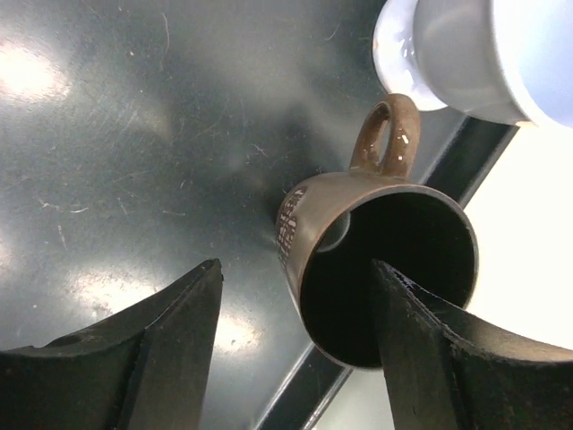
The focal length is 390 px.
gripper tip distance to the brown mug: 0.06 m
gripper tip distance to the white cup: 0.14 m
